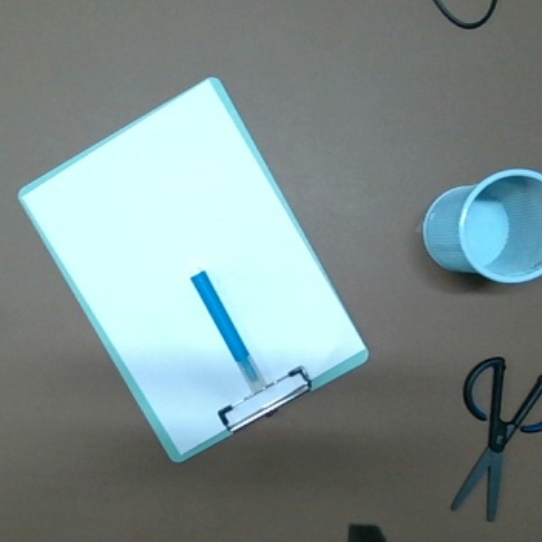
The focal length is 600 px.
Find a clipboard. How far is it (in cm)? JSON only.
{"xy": [173, 203], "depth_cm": 57.4}
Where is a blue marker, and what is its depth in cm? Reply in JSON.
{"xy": [201, 280], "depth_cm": 56.8}
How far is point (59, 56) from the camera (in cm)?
56.6
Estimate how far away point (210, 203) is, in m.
0.572
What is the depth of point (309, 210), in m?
0.571
